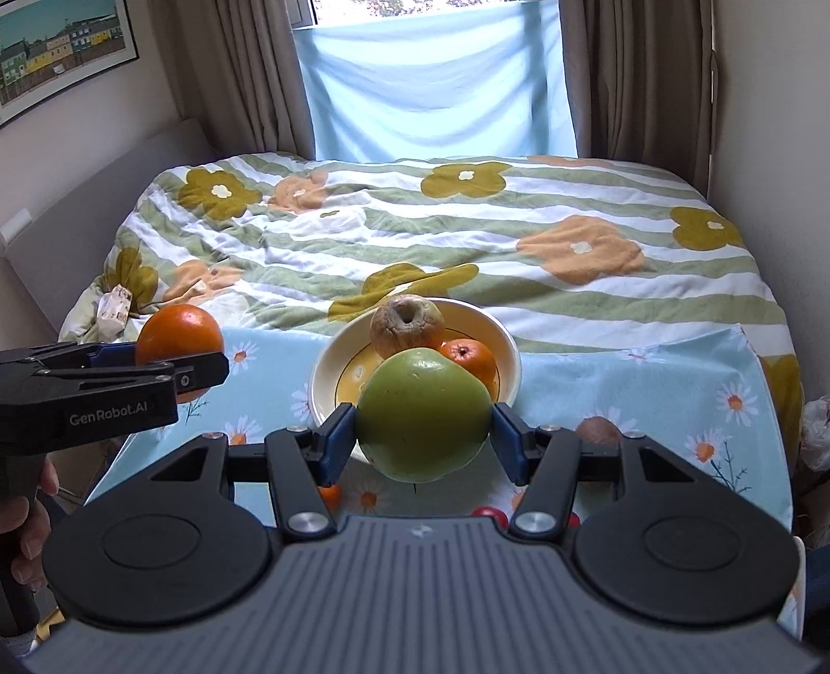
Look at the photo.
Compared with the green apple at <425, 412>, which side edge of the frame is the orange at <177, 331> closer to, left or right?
left

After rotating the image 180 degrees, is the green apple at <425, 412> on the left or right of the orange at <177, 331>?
left

